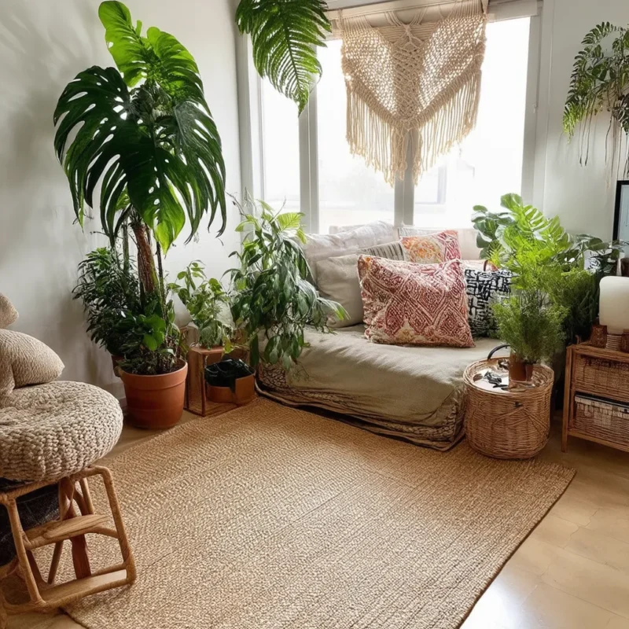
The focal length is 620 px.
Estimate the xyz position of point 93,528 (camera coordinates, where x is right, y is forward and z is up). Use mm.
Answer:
(-598, 1676, -579)

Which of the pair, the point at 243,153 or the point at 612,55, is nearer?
the point at 612,55

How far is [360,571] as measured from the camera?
1.79m

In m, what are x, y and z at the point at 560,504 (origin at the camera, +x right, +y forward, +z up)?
(0.84, 2.12, -0.65)

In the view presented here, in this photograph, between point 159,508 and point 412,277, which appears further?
point 412,277

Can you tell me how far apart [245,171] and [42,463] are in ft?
7.98

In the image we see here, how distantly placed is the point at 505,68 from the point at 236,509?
233 centimetres

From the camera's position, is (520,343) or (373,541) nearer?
(373,541)

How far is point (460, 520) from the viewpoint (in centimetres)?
203

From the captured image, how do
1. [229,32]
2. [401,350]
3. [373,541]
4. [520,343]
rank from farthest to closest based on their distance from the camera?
[229,32] > [401,350] > [520,343] > [373,541]

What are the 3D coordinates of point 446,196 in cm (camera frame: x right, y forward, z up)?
(69, 326, 62)

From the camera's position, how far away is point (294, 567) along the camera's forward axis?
1807 mm

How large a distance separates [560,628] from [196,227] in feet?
5.95

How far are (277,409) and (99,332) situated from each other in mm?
890

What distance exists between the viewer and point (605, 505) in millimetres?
2111

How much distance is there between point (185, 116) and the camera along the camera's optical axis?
2473 mm

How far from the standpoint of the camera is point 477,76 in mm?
2963

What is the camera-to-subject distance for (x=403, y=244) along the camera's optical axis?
10.4 ft

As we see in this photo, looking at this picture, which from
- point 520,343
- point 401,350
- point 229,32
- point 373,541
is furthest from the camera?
point 229,32

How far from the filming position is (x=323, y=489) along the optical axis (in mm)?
2236

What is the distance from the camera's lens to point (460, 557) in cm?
183

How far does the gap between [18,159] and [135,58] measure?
0.63 meters

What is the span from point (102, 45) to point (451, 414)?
87.3 inches
